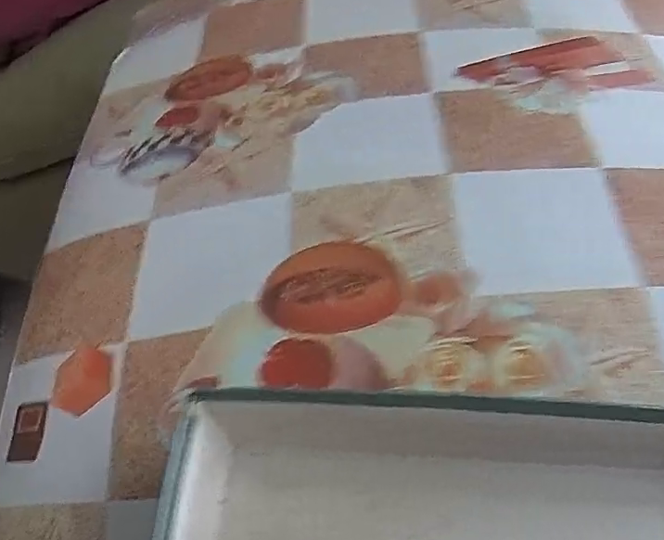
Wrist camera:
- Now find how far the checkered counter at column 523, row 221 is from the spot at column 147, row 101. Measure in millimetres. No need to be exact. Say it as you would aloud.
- two hundred twenty-two millimetres
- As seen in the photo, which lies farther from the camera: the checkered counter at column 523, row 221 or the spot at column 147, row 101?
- the spot at column 147, row 101
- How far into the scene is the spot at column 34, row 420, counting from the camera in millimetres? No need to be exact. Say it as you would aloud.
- two hundred two millimetres
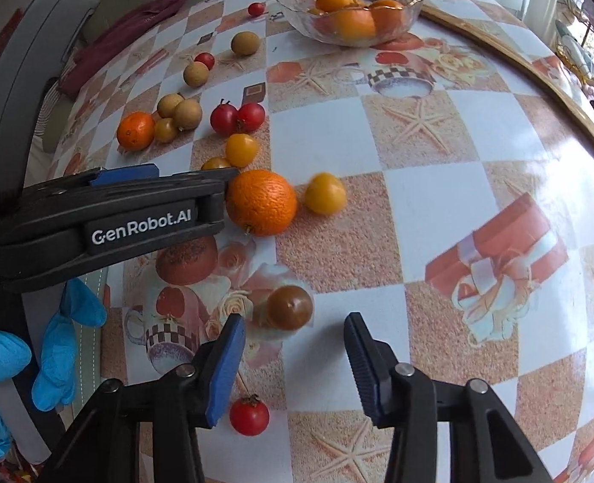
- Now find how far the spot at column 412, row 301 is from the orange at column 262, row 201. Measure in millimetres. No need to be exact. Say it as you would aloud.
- eighty-seven millimetres
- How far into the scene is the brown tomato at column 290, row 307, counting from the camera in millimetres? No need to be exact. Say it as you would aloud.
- one hundred fourteen millimetres
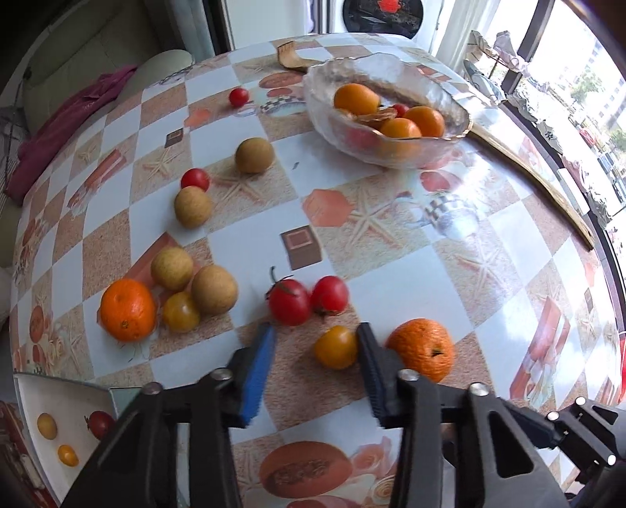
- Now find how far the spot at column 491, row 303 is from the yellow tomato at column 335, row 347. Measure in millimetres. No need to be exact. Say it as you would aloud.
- one hundred twelve millimetres
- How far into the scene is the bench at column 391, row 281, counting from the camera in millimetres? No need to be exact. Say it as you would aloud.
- one hundred thirty-five millimetres
